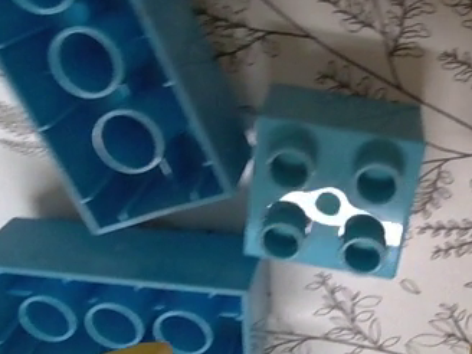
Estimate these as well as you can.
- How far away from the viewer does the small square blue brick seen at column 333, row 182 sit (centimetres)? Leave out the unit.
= 10.5
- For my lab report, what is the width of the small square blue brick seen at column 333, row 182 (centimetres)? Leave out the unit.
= 3.0
